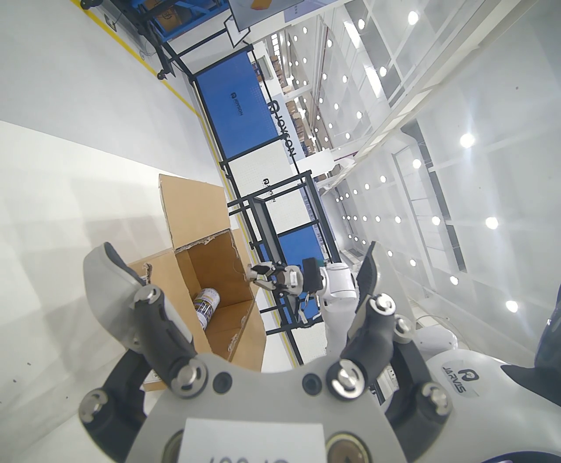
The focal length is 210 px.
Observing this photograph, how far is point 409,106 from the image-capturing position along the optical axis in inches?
155.10

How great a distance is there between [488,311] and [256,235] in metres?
5.112

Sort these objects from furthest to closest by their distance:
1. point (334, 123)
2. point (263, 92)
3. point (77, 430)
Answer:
1. point (334, 123)
2. point (263, 92)
3. point (77, 430)

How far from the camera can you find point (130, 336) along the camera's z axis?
0.082 meters

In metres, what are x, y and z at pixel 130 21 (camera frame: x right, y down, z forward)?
(-1.476, -2.298, 2.016)

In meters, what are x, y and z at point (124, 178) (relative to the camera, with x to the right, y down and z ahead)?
(-0.343, -0.137, 0.489)

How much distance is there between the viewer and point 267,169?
322.2 centimetres

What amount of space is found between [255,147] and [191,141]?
3.266 feet

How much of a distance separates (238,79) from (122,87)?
2149 millimetres

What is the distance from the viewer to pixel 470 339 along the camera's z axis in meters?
4.385

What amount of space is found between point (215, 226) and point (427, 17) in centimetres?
509.3

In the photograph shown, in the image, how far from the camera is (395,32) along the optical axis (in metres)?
3.498

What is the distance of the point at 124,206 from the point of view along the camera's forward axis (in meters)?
0.461

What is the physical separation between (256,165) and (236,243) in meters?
2.842

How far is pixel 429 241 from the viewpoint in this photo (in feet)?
16.096

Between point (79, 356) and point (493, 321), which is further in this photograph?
point (493, 321)

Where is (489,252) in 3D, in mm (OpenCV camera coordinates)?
(4355, 338, 3843)

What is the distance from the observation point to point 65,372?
25.6cm

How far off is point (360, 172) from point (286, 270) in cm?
641.8

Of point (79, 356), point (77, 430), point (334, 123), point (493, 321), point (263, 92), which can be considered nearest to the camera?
point (77, 430)

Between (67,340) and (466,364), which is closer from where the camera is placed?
(67,340)

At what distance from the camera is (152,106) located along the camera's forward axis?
1965mm
